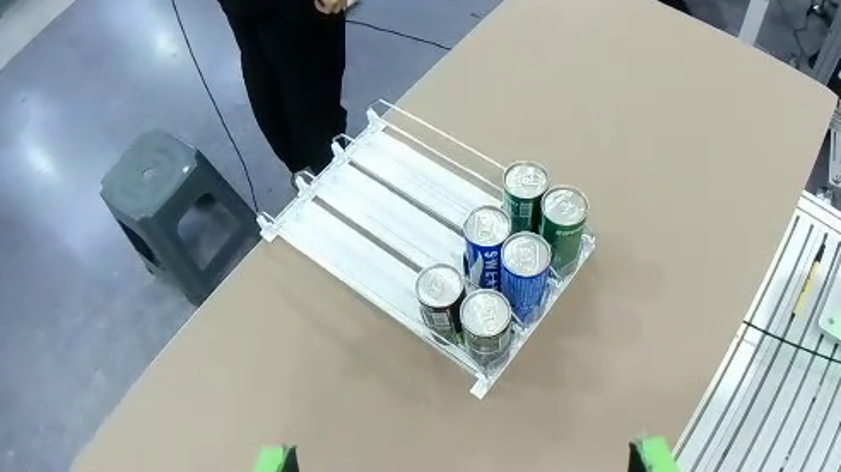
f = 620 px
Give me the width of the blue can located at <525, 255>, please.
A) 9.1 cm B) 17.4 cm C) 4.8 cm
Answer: C
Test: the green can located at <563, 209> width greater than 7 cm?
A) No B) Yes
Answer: A
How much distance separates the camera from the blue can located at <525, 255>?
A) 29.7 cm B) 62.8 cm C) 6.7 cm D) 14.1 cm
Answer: B
